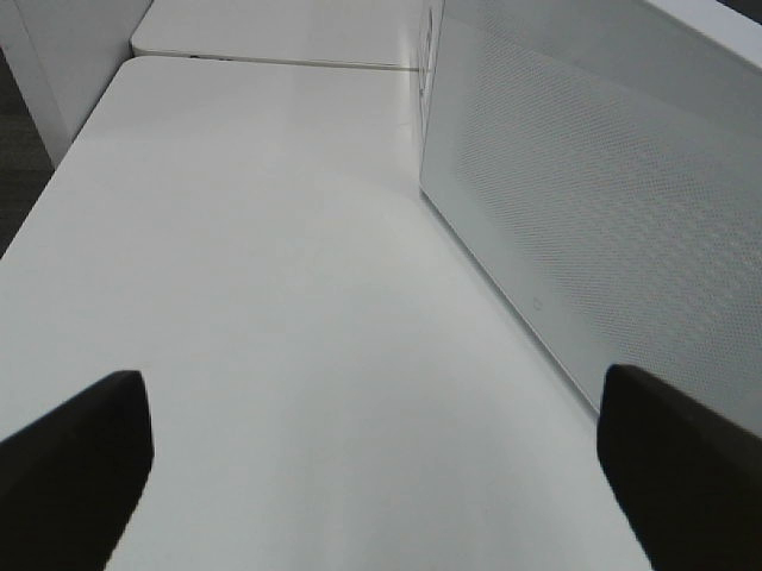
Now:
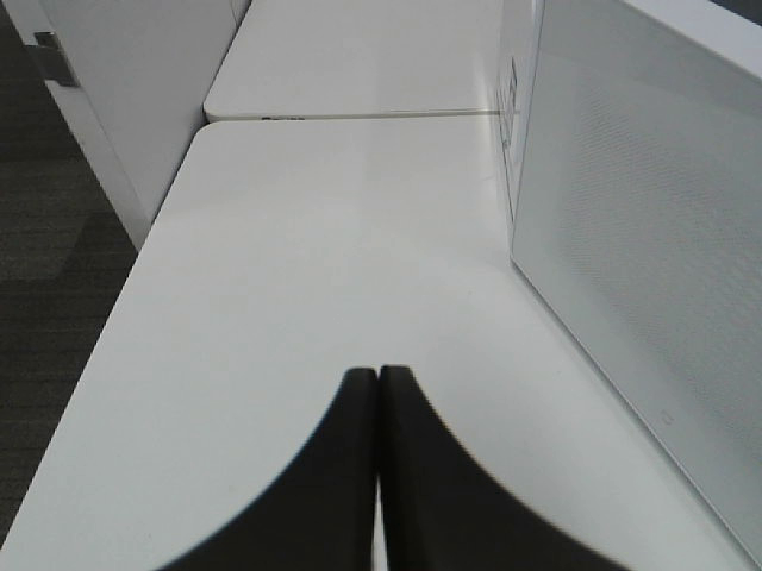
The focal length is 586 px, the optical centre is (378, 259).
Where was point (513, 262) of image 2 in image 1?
[422, 191]
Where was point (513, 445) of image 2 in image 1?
[411, 336]
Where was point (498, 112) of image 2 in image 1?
[417, 69]
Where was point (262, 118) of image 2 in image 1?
[190, 56]
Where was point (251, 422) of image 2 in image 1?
[168, 315]
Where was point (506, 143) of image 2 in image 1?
[422, 92]
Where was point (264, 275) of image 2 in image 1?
[187, 192]
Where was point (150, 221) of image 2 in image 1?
[70, 140]
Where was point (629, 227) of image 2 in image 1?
[516, 136]
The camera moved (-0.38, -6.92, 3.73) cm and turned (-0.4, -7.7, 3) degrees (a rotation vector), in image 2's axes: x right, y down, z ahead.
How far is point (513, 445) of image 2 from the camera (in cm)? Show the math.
Same point in image 1: (411, 336)
Lens distortion: small
With the camera's turn undone = (411, 336) rotated by (0.4, 7.7, -3) degrees = (495, 329)
Disparity in y = 329 - 445 = -116 px
Pixels from centre = 329 - 259 = 70 px
Depth = (focal length × move down - pixels from centre × move ahead) / disparity = (586 × (-6.92) - 70 × 3.73) / (-116) = (-4055.12 - 261.1) / (-116) = -4316.22 / (-116) = 37.2 cm
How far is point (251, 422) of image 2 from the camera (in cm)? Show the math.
Same point in image 1: (168, 315)
Lens distortion: small
With the camera's turn undone = (168, 315) rotated by (0.4, 7.7, -3) degrees = (256, 317)
Disparity in y = 317 - 422 = -105 px
Pixels from centre = 317 - 259 = 58 px
Depth = (focal length × move down - pixels from centre × move ahead) / disparity = (586 × (-6.92) - 58 × 3.73) / (-105) = (-4055.12 - 216.34) / (-105) = -4271.46 / (-105) = 40.7 cm
